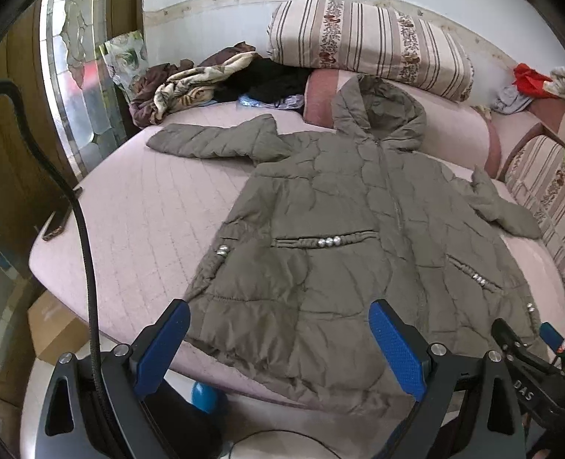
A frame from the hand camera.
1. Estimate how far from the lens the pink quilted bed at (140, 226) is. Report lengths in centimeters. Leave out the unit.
32.7
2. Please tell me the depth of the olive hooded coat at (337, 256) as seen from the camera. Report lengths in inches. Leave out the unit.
10.2
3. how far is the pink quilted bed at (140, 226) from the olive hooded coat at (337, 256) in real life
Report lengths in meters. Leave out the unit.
0.310
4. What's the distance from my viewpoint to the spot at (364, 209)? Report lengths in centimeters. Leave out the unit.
31.9
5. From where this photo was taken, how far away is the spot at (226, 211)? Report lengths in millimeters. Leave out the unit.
358
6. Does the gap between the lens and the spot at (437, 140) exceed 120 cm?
No
